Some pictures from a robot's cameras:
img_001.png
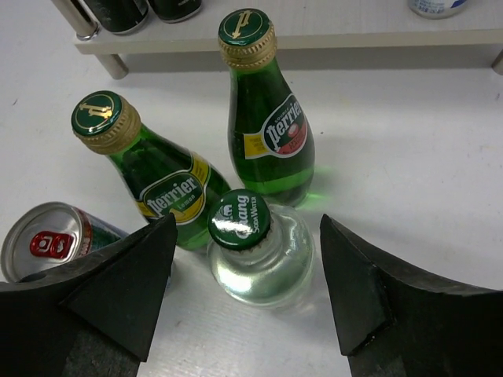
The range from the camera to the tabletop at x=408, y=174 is 29.5cm.
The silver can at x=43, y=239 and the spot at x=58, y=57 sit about 38.5cm from each other.
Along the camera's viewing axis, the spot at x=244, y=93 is 17.3cm out.
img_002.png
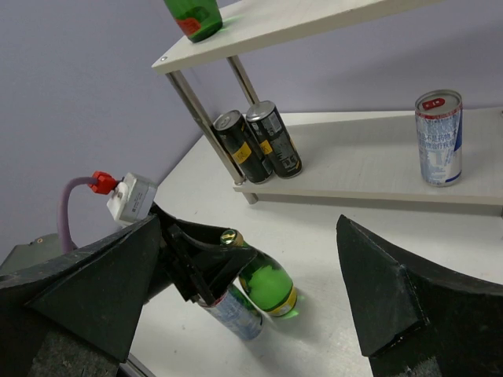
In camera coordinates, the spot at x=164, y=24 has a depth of 87.5cm.
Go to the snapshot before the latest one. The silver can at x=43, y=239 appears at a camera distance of 17.6cm.
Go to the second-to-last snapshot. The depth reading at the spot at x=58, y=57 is 44.6cm.
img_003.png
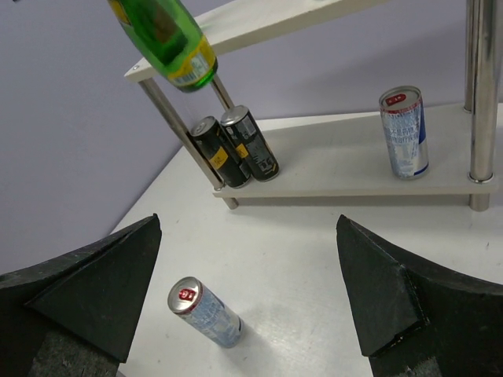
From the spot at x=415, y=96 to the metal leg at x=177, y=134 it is 39.1cm.
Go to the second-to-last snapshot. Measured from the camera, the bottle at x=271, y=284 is 43.4cm away.
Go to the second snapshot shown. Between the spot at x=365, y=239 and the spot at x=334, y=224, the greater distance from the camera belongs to the spot at x=334, y=224.
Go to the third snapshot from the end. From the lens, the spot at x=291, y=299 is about 17.2cm away.
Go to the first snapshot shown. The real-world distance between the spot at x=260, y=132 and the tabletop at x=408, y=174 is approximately 17.8cm.
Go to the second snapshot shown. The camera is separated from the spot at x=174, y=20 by 85.7cm.
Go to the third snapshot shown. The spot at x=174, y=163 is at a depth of 96.5cm.
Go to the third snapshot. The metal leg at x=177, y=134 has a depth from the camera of 56.6cm.
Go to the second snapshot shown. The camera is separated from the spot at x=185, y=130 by 98.3cm.
